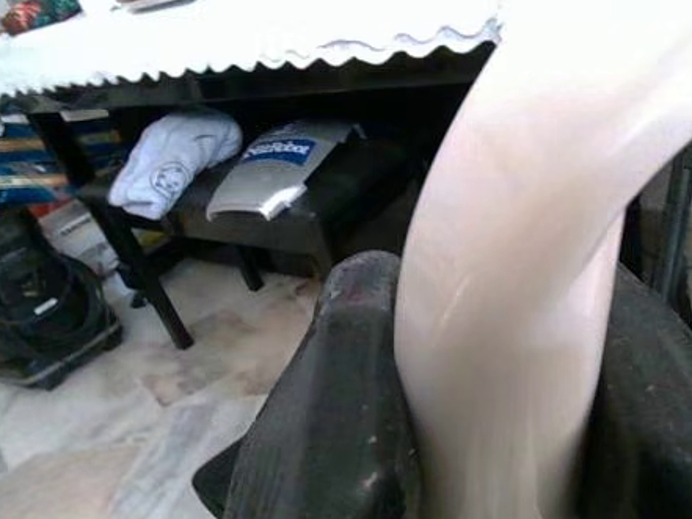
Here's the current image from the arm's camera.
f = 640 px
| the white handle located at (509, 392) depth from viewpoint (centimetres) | 6 |
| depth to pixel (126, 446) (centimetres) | 125 |
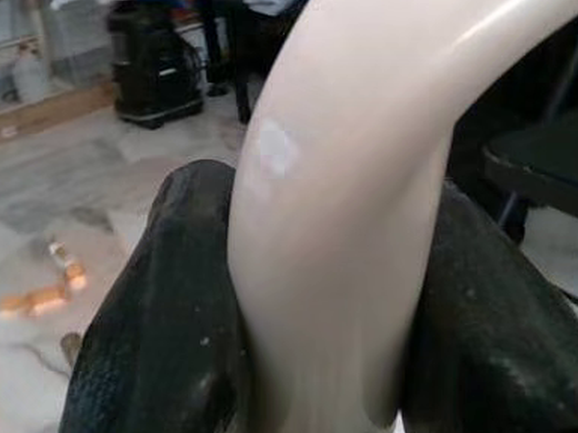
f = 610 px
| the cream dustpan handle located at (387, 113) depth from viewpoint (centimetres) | 7 |
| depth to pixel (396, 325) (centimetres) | 7 |
